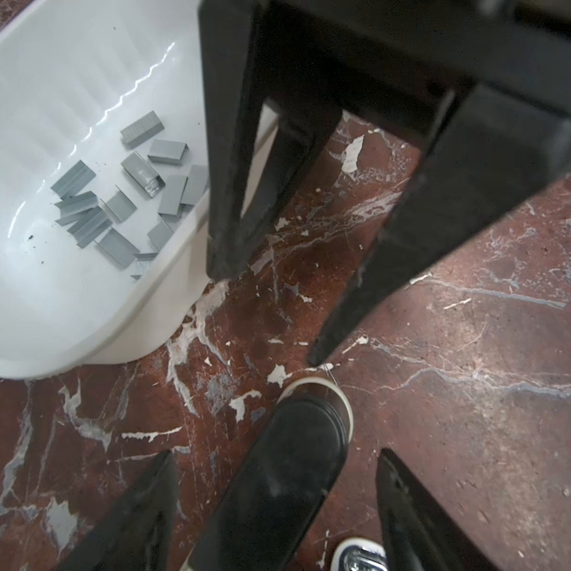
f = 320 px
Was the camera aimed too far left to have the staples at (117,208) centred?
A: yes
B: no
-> B
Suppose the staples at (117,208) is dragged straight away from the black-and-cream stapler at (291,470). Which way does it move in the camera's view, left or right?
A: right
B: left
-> B
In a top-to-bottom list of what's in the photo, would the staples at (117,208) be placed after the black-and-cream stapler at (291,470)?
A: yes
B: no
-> B
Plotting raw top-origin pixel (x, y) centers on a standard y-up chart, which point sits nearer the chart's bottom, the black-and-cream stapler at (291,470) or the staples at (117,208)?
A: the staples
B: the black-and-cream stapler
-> A
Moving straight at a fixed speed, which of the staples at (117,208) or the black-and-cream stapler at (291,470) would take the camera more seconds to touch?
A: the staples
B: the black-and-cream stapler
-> A
